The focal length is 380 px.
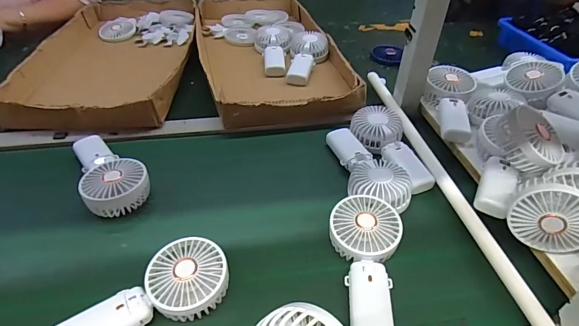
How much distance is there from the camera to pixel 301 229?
0.541 m

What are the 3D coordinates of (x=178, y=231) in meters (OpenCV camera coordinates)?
(-0.152, 0.093, 0.517)

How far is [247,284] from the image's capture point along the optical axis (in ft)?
1.571

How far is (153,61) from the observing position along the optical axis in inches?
32.40

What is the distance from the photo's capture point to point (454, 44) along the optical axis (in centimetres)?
94.4

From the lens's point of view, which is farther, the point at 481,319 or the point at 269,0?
the point at 269,0

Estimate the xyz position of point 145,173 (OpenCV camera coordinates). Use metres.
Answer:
(-0.204, 0.014, 0.532)

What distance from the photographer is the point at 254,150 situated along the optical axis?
2.120ft

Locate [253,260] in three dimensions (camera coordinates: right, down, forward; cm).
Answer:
(-4.8, 12.9, 50.5)

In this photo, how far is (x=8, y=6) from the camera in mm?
890

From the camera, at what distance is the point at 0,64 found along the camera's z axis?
84.3 cm

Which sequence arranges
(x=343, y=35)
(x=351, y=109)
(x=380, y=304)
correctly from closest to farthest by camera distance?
(x=380, y=304) → (x=351, y=109) → (x=343, y=35)

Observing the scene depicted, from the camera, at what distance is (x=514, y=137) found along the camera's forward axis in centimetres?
48.8

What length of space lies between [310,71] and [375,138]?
253mm

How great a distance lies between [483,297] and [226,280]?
0.296 meters

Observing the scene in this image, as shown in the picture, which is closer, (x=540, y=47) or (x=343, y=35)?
(x=540, y=47)

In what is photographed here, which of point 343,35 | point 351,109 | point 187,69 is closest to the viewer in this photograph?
point 351,109

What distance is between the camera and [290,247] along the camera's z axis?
0.524m

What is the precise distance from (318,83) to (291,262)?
0.399 metres

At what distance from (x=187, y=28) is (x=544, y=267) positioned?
864mm

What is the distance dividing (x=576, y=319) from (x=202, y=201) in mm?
457

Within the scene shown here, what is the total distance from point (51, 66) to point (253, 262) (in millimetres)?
614
